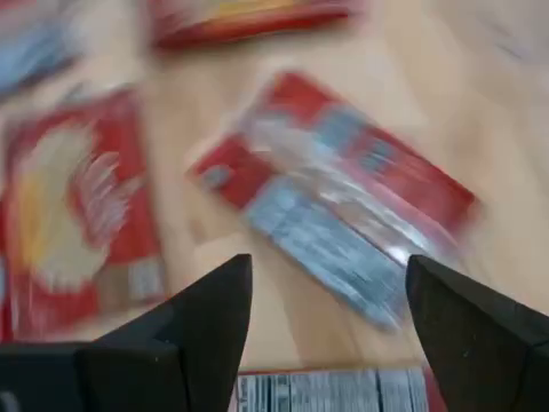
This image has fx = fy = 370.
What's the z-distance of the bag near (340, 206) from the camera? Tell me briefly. Estimated at 23.4 cm.
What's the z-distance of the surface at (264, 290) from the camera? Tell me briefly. Estimated at 22.6 cm.
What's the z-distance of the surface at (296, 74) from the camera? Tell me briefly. Estimated at 27.0 cm.
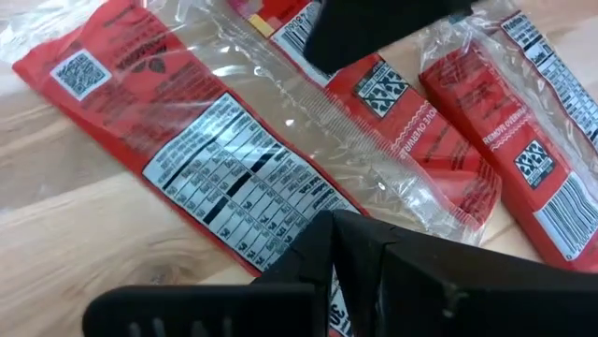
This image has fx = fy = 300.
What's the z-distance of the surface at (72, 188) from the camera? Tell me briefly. Estimated at 9.1 cm.
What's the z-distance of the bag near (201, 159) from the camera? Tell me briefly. Estimated at 9.8 cm.
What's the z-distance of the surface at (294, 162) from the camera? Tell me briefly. Estimated at 10.6 cm.
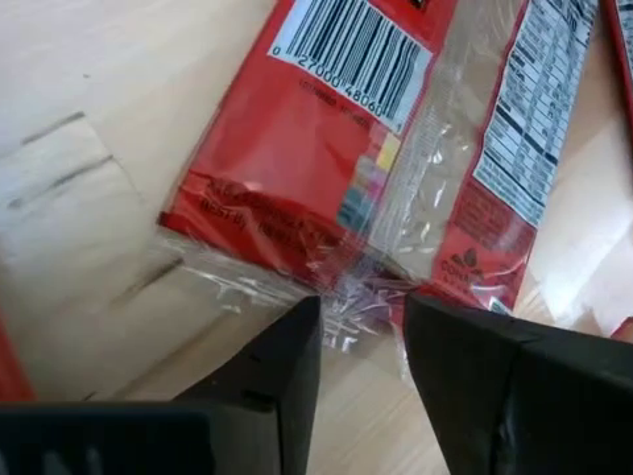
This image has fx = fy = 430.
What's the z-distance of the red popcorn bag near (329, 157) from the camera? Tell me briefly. Estimated at 9.5 cm.
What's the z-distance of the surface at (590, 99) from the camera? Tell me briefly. Estimated at 15.4 cm.
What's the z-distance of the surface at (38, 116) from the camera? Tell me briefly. Estimated at 7.8 cm.
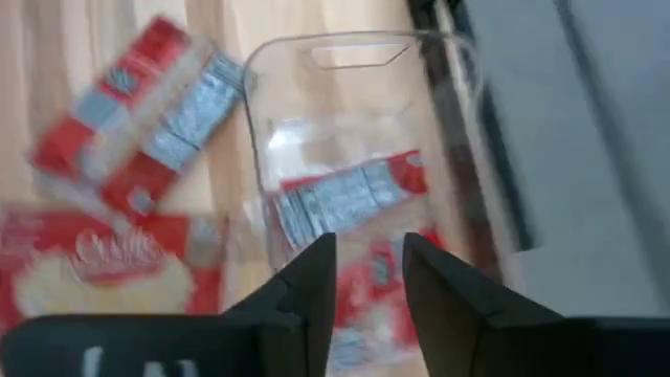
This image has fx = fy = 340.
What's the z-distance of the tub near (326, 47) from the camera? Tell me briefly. Estimated at 33.4 cm.
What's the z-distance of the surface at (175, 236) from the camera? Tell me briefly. Estimated at 26.7 cm.
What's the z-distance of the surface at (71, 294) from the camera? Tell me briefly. Estimated at 24.1 cm.
